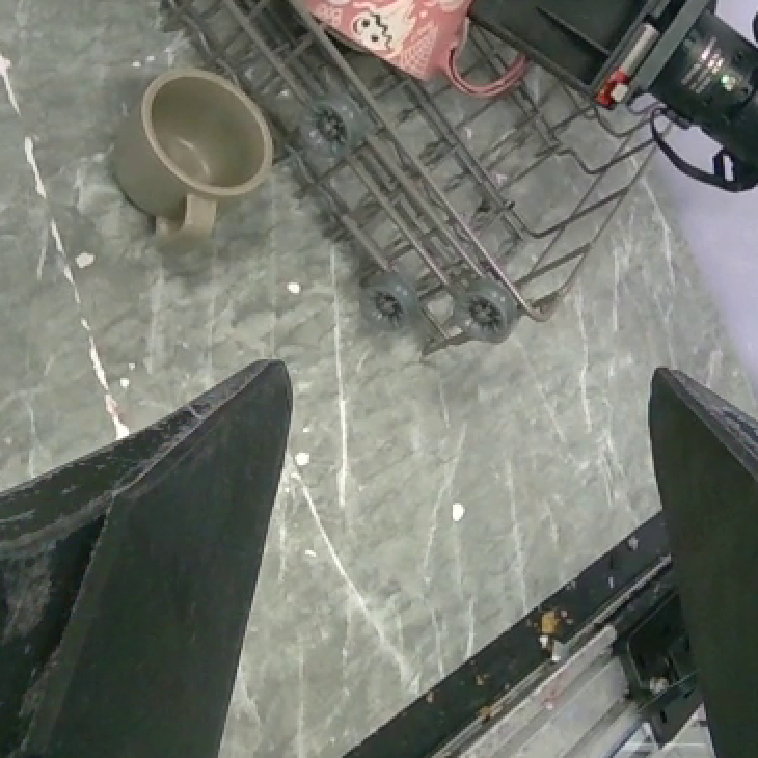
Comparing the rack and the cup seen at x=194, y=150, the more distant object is the rack.
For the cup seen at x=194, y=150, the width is 7.6 cm.
